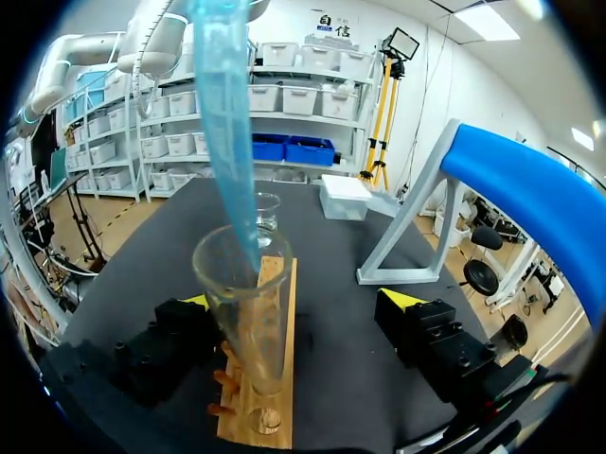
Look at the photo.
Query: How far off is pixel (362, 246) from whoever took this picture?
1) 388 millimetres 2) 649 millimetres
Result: 1
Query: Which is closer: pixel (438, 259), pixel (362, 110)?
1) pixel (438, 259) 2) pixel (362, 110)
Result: 1
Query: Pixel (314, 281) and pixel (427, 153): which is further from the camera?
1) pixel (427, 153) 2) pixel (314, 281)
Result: 1
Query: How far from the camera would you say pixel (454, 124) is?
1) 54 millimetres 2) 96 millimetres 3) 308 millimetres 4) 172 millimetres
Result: 4
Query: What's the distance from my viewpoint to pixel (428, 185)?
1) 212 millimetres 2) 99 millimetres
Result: 1
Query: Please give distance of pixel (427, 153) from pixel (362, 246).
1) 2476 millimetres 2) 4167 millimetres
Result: 1
